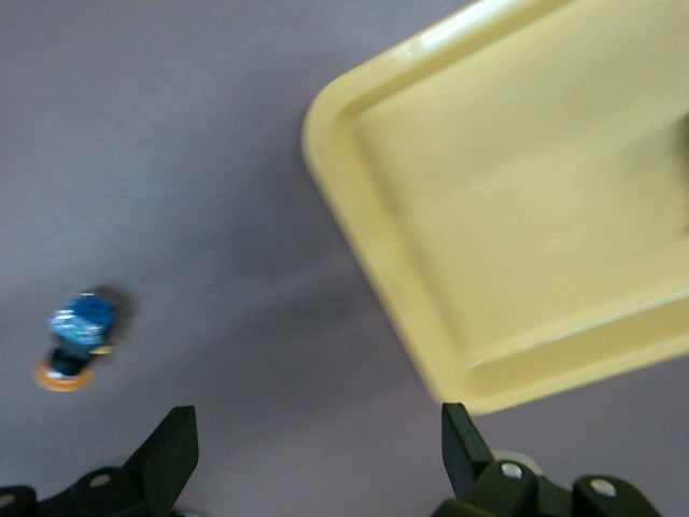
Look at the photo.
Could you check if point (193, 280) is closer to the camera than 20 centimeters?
No
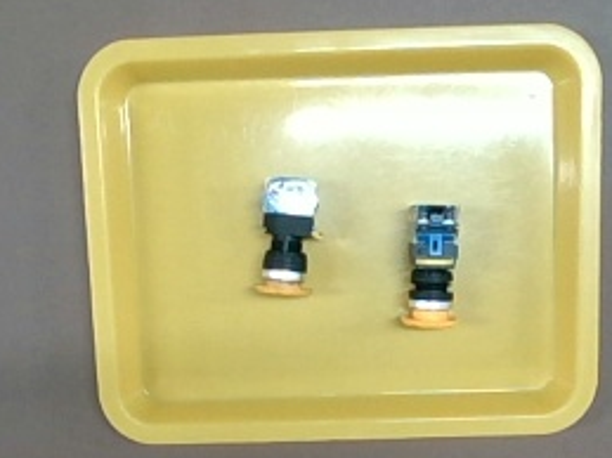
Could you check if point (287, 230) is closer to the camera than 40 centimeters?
No
